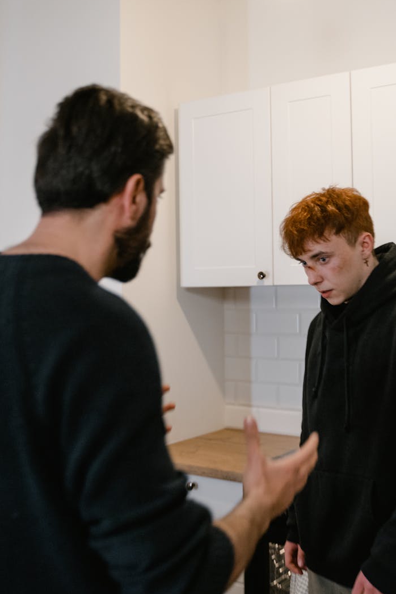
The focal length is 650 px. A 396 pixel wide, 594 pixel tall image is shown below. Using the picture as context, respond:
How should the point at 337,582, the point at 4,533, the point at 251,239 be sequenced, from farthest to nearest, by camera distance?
the point at 251,239
the point at 337,582
the point at 4,533

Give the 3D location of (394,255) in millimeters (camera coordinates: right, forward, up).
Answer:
(492, 1644, 103)

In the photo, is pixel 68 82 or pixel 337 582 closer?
pixel 337 582

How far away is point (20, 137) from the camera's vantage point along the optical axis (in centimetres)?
275

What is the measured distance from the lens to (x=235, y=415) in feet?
9.78

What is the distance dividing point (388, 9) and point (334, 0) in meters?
0.24

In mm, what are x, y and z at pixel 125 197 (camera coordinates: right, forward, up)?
(-102, 918, 140)

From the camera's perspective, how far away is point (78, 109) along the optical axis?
36.7 inches

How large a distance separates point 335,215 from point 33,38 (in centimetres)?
173

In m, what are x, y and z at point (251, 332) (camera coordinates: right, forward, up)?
(0.24, 2.92, -0.16)

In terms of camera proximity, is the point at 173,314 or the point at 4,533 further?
the point at 173,314

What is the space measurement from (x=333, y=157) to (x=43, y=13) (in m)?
1.35

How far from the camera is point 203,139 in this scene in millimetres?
2648

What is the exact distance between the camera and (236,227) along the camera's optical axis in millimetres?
2564

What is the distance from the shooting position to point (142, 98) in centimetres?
255

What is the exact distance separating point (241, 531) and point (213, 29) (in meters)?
2.60

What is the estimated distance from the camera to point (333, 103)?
2334 millimetres

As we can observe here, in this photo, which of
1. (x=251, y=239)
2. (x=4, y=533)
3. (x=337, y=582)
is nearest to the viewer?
(x=4, y=533)

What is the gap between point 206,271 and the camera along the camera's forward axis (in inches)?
104

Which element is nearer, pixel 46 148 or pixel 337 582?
pixel 46 148

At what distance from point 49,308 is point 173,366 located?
6.33ft

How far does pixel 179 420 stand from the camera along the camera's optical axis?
2707 mm

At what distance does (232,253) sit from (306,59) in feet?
3.09
